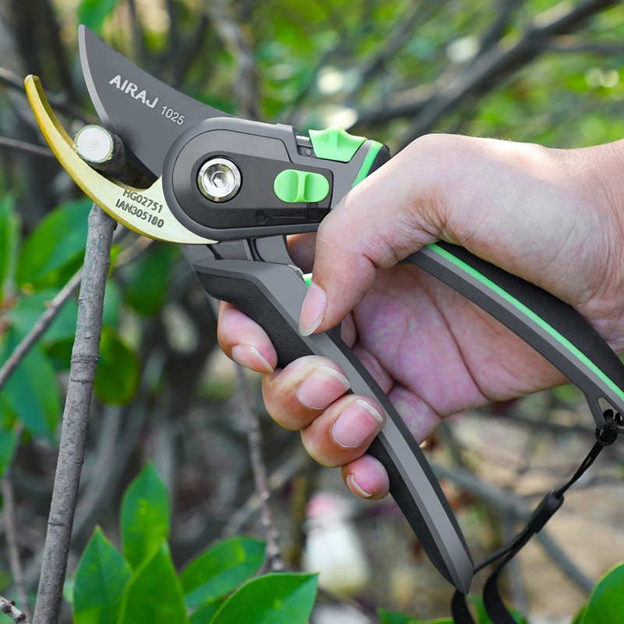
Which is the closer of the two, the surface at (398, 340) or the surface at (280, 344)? surface at (280, 344)
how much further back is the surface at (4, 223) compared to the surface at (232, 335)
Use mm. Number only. 50
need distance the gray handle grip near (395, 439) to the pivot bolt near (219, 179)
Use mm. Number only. 94
